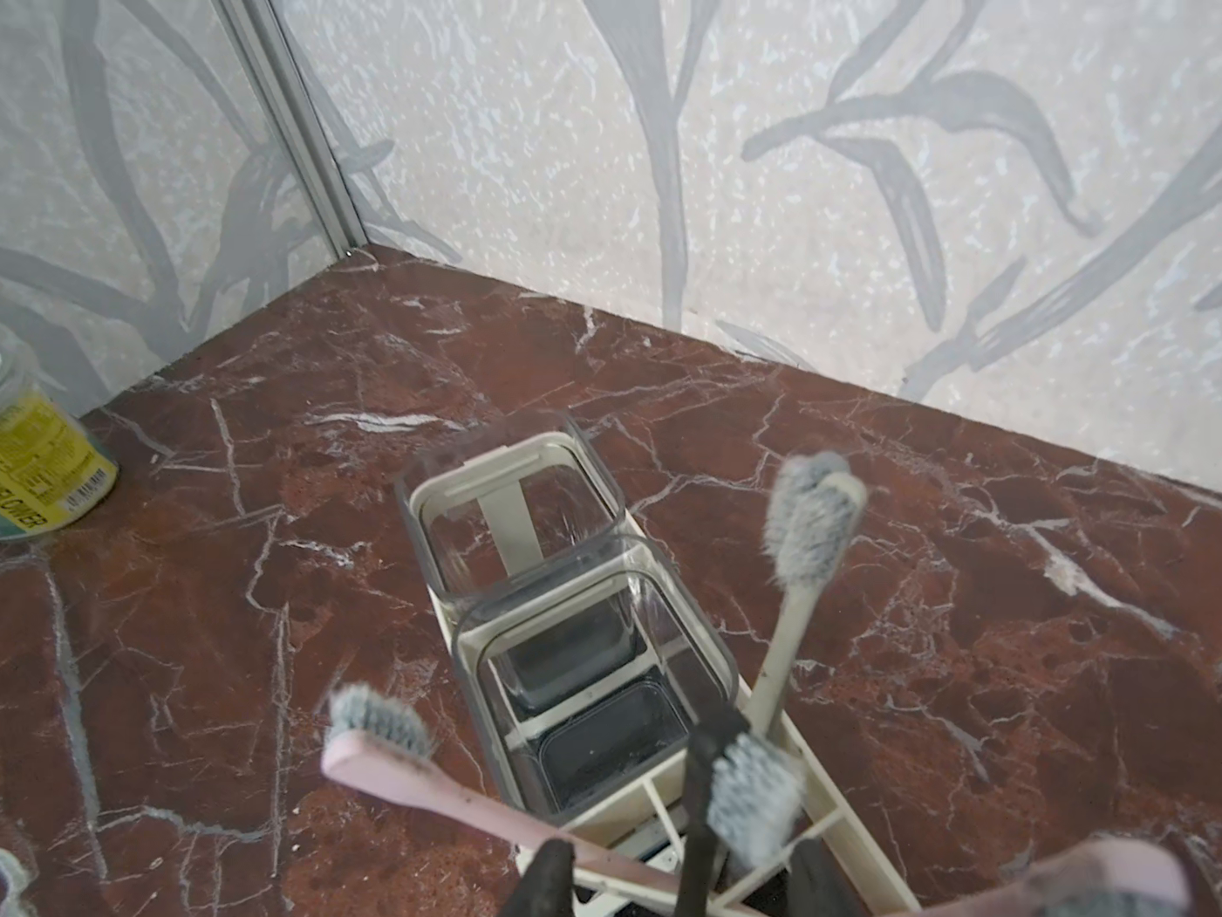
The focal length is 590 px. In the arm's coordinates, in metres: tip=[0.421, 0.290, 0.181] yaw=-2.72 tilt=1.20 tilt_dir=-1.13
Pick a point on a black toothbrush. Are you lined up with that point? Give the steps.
Black toothbrush: at (697, 896)
Where the gripper would land, going straight down: (680, 875)
Error right in the image: about 0.003 m
Error up in the image: about -0.003 m
Image right, in the arm's axes = (cos(yaw), sin(yaw)) = (cos(-2.72), sin(-2.72)) = (-0.912, -0.409)
Image up, in the arm's axes = (-sin(yaw), cos(yaw)) = (0.409, -0.912)
Move = error right * image right + error up * image up = 0.003 * (-0.912, -0.409) + (-0.003) * (0.409, -0.912) = (-0.004, 0.002) m
New position = tip + move = (0.421, 0.290) + (-0.004, 0.002) = (0.417, 0.292) m
Distance to move = sqrt((-0.004)^2 + 0.002^2) = 0.004 m
Lined up (within 0.02 m)? 0.004 < 0.02, so yes
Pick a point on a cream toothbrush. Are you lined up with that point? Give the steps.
Cream toothbrush: at (797, 626)
Where the gripper would land, going straight down: (680, 875)
Error right in the image: about 0.027 m
Error up in the image: about 0.047 m
Image right, in the arm's axes = (cos(yaw), sin(yaw)) = (cos(-2.72), sin(-2.72)) = (-0.912, -0.409)
Image up, in the arm's axes = (-sin(yaw), cos(yaw)) = (0.409, -0.912)
Move = error right * image right + error up * image up = 0.027 * (-0.912, -0.409) + 0.047 * (0.409, -0.912) = (-0.005, -0.054) m
New position = tip + move = (0.421, 0.290) + (-0.005, -0.054) = (0.416, 0.236) m
Distance to move = sqrt((-0.005)^2 + (-0.054)^2) = 0.054 m
Lined up (within 0.02 m)? 0.054 >= 0.02, so no
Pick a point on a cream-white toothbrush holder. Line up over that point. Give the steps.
Cream-white toothbrush holder: at (492, 477)
Where the gripper would land, going straight down: (680, 875)
Error right in the image: about -0.088 m
Error up in the image: about 0.168 m
Image right, in the arm's axes = (cos(yaw), sin(yaw)) = (cos(-2.72), sin(-2.72)) = (-0.912, -0.409)
Image up, in the arm's axes = (-sin(yaw), cos(yaw)) = (0.409, -0.912)
Move = error right * image right + error up * image up = -0.088 * (-0.912, -0.409) + 0.168 * (0.409, -0.912) = (0.149, -0.117) m
New position = tip + move = (0.421, 0.290) + (0.149, -0.117) = (0.570, 0.173) m
Distance to move = sqrt(0.149^2 + (-0.117)^2) = 0.189 m
Lined up before the move (within 0.02 m)? 0.189 >= 0.02, so no
